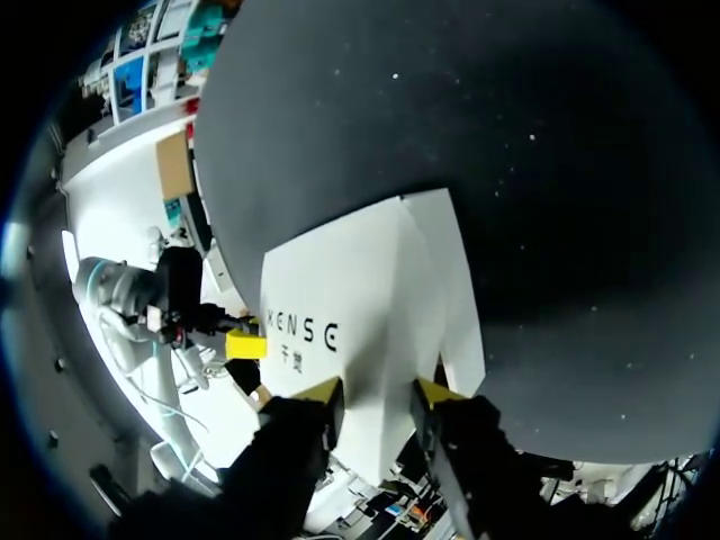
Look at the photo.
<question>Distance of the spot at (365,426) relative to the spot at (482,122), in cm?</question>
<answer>16.3 cm</answer>
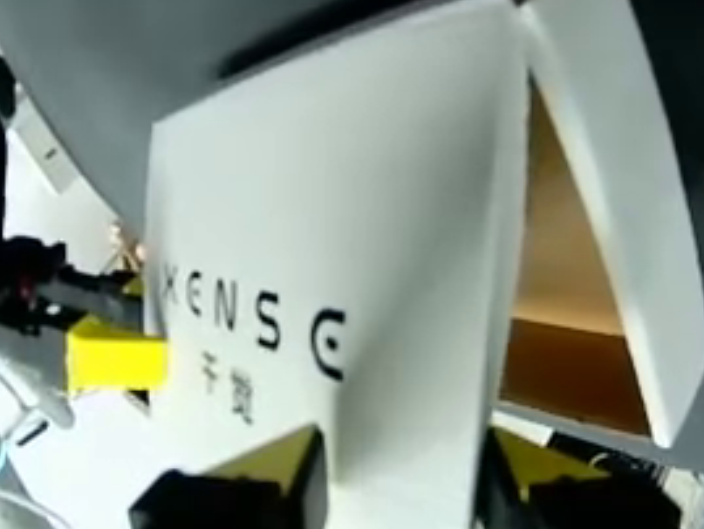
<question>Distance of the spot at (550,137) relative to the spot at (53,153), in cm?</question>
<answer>287.9 cm</answer>
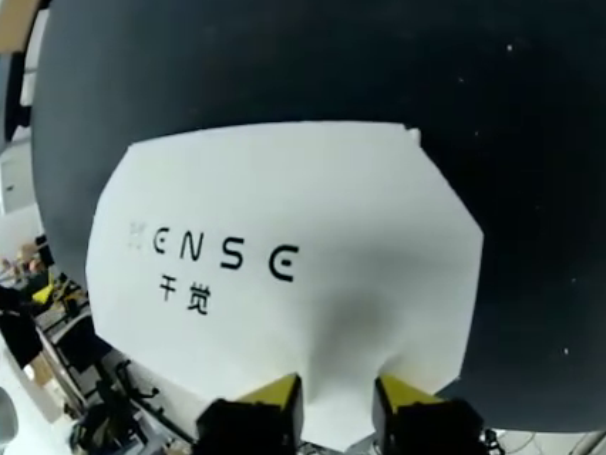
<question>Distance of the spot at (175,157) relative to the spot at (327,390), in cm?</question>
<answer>15.8 cm</answer>
